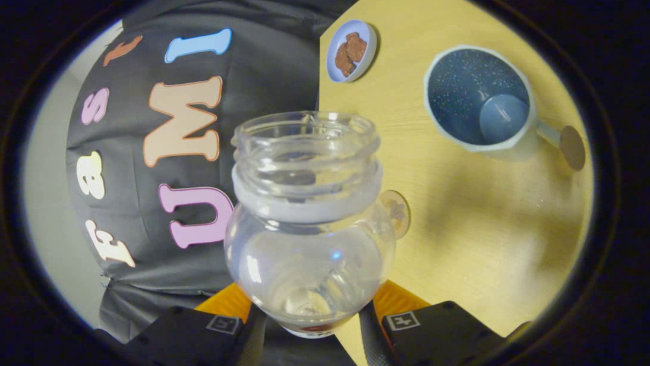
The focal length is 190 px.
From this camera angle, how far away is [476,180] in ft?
0.54

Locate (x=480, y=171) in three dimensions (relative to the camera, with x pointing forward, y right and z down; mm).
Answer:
(161, 169, -18)

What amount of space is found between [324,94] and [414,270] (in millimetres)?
550

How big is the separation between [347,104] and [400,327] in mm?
465

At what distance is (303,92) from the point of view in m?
0.64

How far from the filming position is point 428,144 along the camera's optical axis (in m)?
0.23

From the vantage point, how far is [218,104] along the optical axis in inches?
21.57

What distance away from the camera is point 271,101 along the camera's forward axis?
0.61 meters

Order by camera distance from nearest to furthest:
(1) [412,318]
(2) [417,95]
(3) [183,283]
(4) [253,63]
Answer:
(1) [412,318]
(2) [417,95]
(4) [253,63]
(3) [183,283]

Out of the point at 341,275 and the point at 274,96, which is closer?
the point at 341,275

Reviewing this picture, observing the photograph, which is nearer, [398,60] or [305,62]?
[398,60]

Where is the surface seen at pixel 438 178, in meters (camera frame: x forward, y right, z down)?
(0.221, 0.146, -0.009)

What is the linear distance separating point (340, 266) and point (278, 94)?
69.3 cm

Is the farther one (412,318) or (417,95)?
(417,95)

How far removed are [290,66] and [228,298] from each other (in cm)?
76.9

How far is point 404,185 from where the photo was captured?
0.928ft

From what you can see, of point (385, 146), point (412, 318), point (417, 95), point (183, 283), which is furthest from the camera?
point (183, 283)

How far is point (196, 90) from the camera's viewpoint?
49.9cm

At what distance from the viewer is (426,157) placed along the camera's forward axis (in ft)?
0.79

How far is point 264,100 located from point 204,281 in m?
0.93

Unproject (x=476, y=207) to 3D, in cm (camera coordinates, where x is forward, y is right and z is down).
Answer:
(16.5, 16.7, 2.7)

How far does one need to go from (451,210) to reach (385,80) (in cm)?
27.1

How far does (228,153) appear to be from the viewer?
60.6 cm
